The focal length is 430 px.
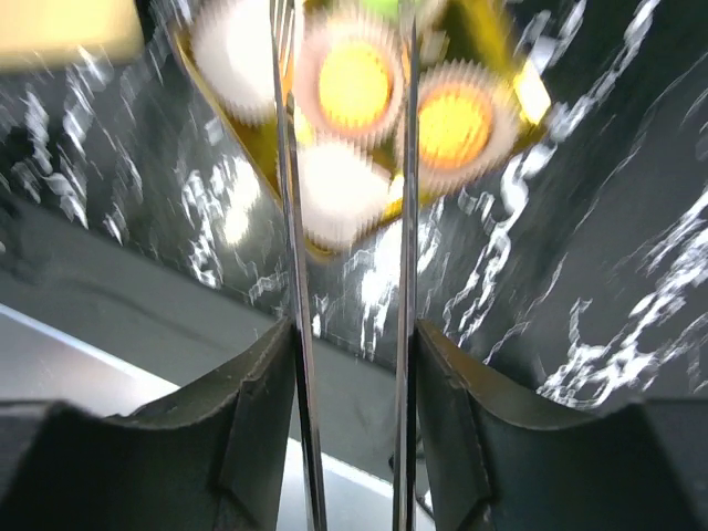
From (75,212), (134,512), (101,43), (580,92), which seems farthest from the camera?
(75,212)

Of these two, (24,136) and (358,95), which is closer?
(358,95)

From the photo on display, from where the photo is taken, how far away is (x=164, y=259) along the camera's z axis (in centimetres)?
37.9

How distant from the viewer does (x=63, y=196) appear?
0.373m

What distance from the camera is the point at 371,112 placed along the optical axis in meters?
0.281

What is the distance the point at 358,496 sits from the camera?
1.448ft

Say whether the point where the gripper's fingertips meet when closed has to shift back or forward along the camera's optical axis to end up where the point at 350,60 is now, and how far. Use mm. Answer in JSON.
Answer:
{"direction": "forward", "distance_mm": 120}

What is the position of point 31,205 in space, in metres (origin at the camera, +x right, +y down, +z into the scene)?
(-0.291, -0.058, 0.381)

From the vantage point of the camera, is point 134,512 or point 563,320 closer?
point 134,512

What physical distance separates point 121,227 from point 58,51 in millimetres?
139

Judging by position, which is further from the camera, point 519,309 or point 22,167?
point 22,167

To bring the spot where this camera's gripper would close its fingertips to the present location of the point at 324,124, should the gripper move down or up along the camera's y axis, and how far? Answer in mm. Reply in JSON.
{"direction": "up", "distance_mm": 114}

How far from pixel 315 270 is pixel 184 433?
306 mm

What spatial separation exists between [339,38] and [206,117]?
125 mm

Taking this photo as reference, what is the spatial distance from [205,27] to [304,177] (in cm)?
10.8

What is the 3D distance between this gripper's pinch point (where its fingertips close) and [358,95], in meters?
0.188

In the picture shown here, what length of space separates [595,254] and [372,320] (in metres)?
0.179

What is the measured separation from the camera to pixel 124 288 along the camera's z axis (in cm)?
39.4

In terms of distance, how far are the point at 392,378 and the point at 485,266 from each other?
0.426 ft

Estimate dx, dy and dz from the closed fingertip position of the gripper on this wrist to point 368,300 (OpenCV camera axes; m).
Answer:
(0.010, 0.006, 0.212)

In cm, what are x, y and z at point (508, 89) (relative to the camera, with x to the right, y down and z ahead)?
(9.0, -10.9, 25.8)

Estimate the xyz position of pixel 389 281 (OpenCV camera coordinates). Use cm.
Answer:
(2.5, 0.9, 35.1)

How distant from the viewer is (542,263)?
32.5 cm

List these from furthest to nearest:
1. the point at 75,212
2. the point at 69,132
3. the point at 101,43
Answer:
the point at 75,212 > the point at 69,132 > the point at 101,43

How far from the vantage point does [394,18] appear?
0.879ft

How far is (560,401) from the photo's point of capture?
0.364m

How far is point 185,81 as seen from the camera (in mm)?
320
